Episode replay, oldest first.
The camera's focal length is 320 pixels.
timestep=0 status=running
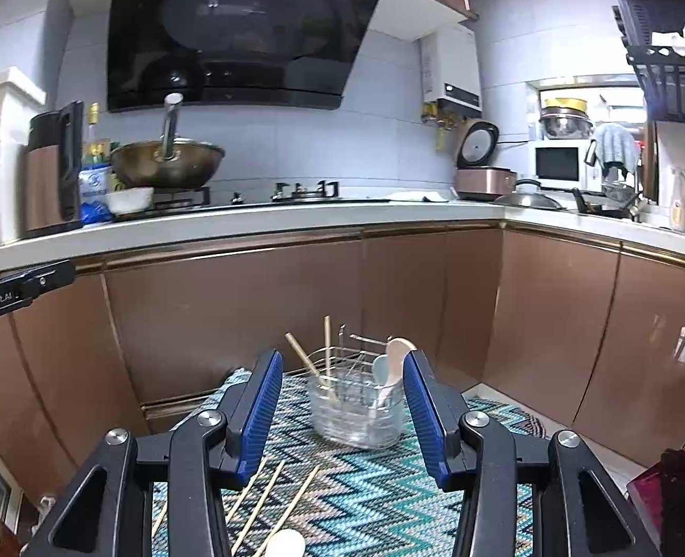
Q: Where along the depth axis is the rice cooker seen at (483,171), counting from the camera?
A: 1349 millimeters.
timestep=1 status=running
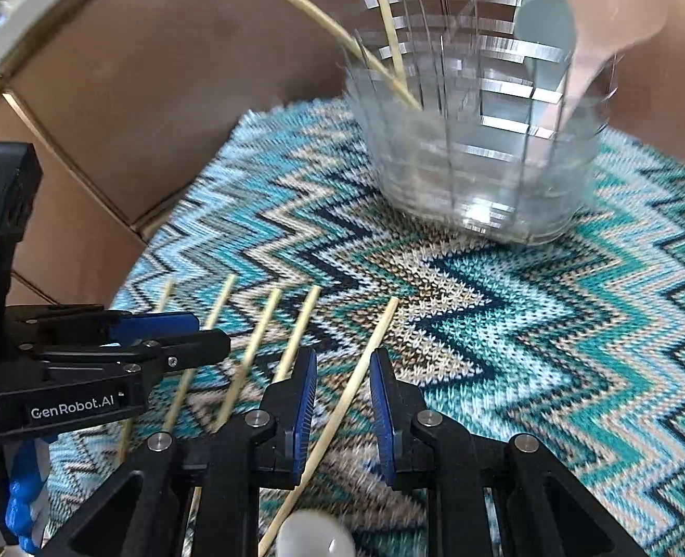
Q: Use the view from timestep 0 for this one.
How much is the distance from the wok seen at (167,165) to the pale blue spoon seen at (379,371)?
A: 631 millimeters.
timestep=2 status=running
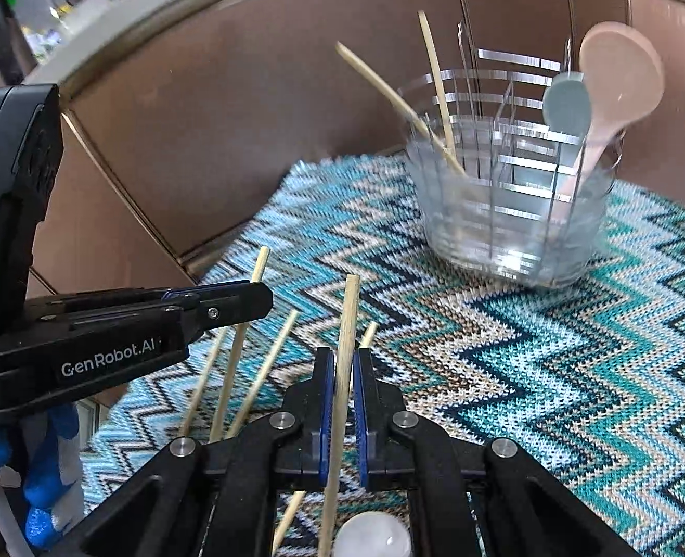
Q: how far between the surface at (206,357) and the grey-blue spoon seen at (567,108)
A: 339 millimeters.
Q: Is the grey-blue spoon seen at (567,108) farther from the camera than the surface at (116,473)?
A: No.
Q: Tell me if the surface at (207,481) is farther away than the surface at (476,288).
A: No.
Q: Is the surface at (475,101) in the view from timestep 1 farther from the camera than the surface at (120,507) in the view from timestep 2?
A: Yes.
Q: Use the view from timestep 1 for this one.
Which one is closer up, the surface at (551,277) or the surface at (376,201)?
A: The surface at (551,277).
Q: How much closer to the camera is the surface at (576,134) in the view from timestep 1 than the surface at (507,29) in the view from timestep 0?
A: 1120 millimeters.
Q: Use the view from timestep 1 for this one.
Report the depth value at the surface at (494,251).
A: 187 millimeters.
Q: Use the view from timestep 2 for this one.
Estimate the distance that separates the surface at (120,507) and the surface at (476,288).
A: 244 millimeters.
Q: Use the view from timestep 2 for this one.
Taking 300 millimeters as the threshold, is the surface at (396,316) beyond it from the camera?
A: No.
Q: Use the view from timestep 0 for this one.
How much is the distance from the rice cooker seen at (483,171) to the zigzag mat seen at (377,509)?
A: 1437 millimeters.
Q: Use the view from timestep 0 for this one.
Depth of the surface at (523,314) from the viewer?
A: 997 millimeters.
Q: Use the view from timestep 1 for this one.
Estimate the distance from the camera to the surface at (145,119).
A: 308 millimeters.
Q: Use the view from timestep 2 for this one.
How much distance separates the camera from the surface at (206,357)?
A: 271 millimeters.
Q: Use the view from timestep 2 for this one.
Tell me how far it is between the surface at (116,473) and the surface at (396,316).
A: 307 millimeters.
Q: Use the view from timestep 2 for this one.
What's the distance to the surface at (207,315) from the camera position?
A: 124 millimeters.
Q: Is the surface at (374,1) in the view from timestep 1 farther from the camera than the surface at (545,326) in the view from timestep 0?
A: No.
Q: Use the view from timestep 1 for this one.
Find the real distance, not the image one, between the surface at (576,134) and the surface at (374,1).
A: 125 millimeters.
